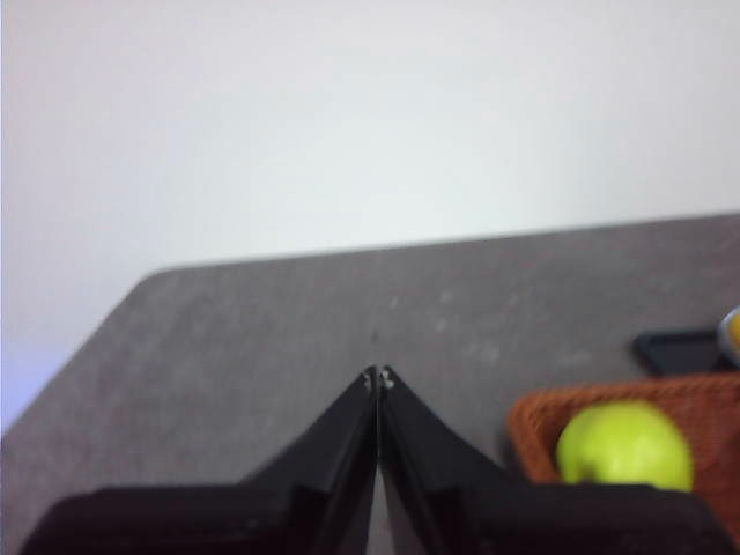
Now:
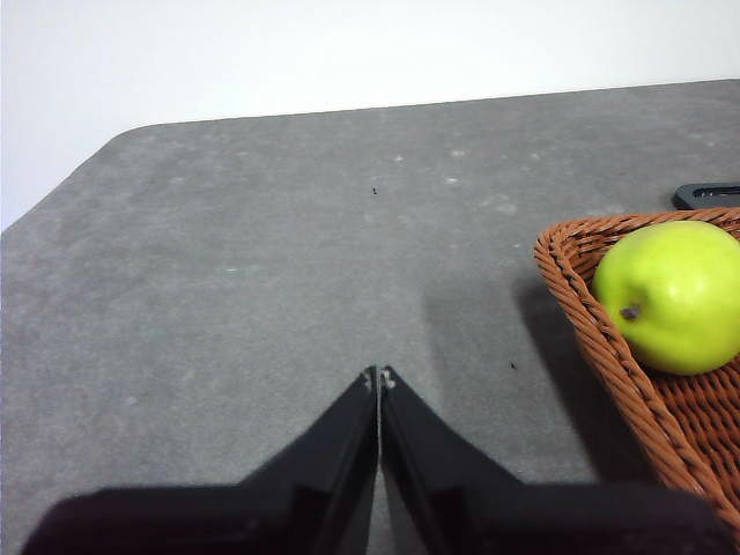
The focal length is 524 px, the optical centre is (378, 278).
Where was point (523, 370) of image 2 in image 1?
hidden
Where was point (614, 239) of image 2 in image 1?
[573, 412]
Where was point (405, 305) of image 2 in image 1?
hidden
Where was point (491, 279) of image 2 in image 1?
[477, 431]
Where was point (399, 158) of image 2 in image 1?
[395, 303]
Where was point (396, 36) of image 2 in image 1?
[390, 191]
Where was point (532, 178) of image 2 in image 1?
[511, 324]
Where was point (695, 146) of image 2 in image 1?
[652, 291]
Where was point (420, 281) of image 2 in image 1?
hidden
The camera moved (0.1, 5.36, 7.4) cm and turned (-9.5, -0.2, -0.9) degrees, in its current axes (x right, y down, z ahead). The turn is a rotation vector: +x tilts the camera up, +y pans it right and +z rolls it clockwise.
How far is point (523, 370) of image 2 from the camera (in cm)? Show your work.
In image 1: hidden, so can't triangulate
Depth by eye ≈ 29.4 cm
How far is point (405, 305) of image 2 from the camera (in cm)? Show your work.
In image 1: hidden, so can't triangulate
Depth by eye ≈ 35.0 cm
